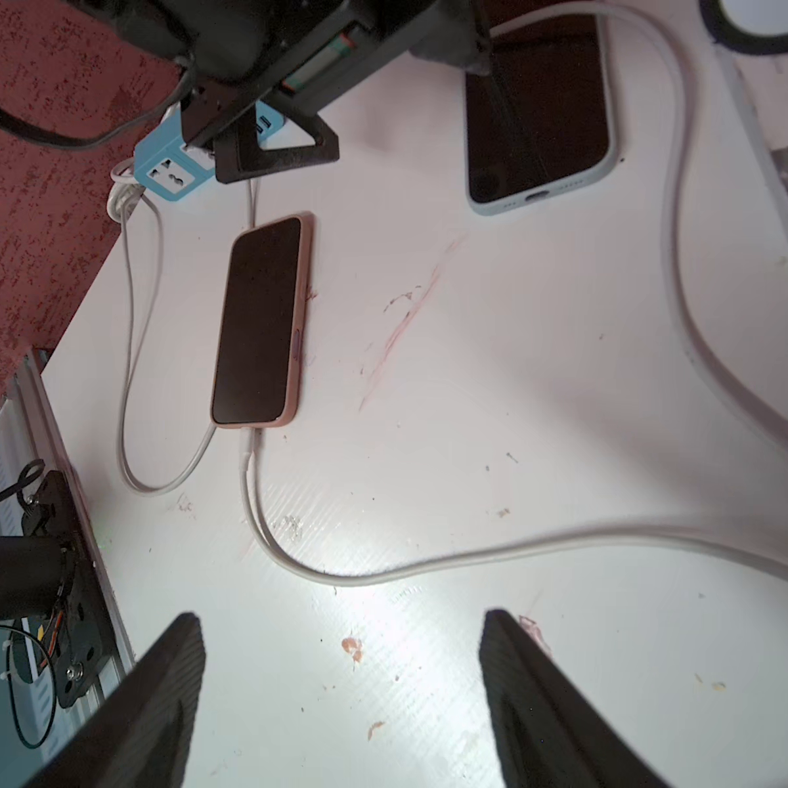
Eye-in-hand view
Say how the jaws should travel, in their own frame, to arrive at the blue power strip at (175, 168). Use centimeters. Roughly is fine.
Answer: Left: 16 cm, up: 7 cm, forward: 40 cm.
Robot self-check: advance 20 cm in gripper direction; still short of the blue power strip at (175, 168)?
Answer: Yes.
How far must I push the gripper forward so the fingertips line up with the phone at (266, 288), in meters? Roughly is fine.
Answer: Approx. 0.26 m.
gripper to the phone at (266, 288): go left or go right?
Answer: Left.
